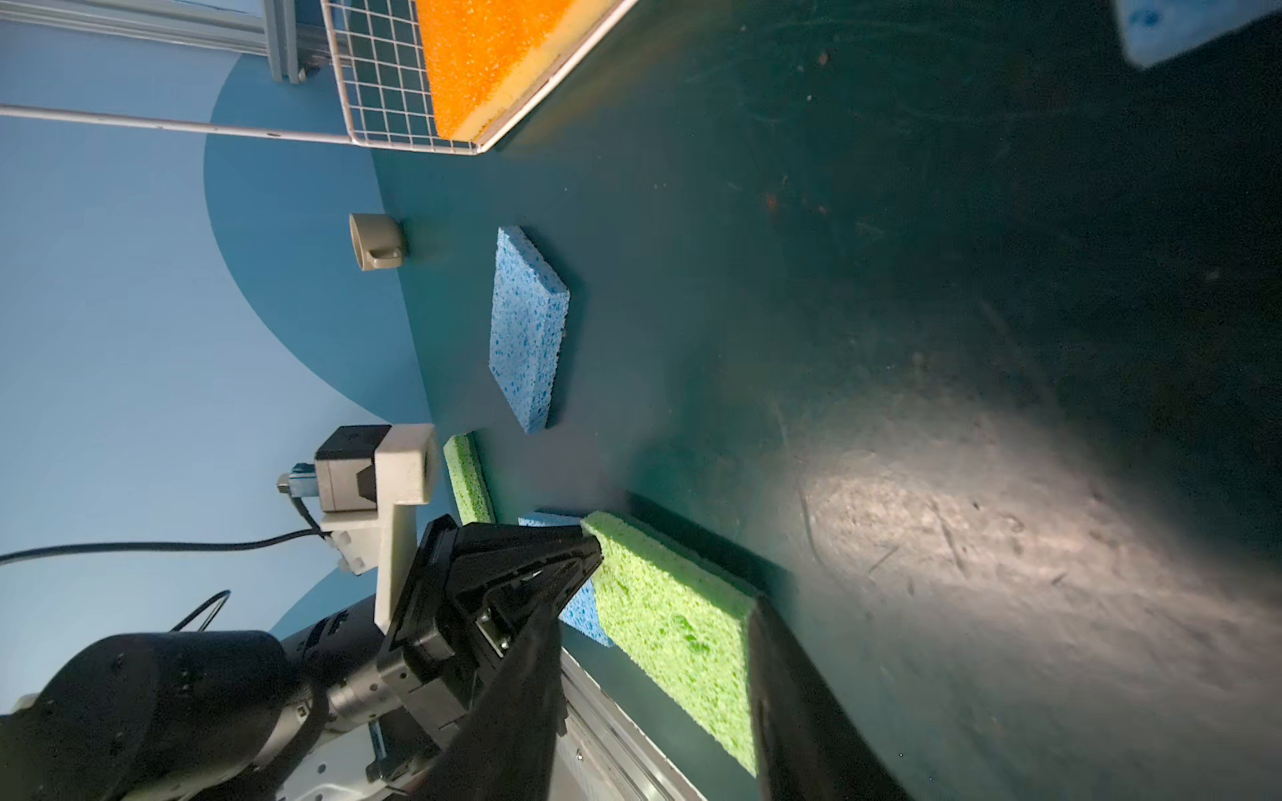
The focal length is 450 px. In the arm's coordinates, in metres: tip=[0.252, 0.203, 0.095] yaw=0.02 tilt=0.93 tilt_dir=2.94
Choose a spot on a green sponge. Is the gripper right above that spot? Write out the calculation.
Green sponge: pixel (674, 613)
Where the gripper would land: (854, 481)
Error right in the image ≈ -0.063 m
Error up in the image ≈ -0.085 m
Image right, in the arm's axes = (cos(yaw), sin(yaw)) = (cos(0.02), sin(0.02)) = (1.000, 0.020)
Image up, in the arm's axes = (-sin(yaw), cos(yaw)) = (-0.020, 1.000)
Move = error right · image right + error up · image up = -0.063 · (1.000, 0.020) + (-0.085) · (-0.020, 1.000) = (-0.061, -0.086) m
Goal = tip + move = (0.252, 0.203) + (-0.061, -0.086) = (0.191, 0.117) m
Length of the move = √((-0.061)² + (-0.086)²) = 0.105 m
Lined up (within 0.02 m)? 0.105 ≥ 0.02, so no
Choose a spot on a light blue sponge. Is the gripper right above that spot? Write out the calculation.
Light blue sponge: pixel (581, 615)
Where the gripper would land: (854, 481)
Error right in the image ≈ -0.167 m
Error up in the image ≈ -0.173 m
Image right, in the arm's axes = (cos(yaw), sin(yaw)) = (cos(0.02), sin(0.02)) = (1.000, 0.020)
Image up, in the arm's axes = (-sin(yaw), cos(yaw)) = (-0.020, 1.000)
Move = error right · image right + error up · image up = -0.167 · (1.000, 0.020) + (-0.173) · (-0.020, 1.000) = (-0.164, -0.176) m
Goal = tip + move = (0.252, 0.203) + (-0.164, -0.176) = (0.088, 0.027) m
Length of the move = √((-0.164)² + (-0.176)²) = 0.241 m
Lined up (within 0.02 m)? 0.241 ≥ 0.02, so no
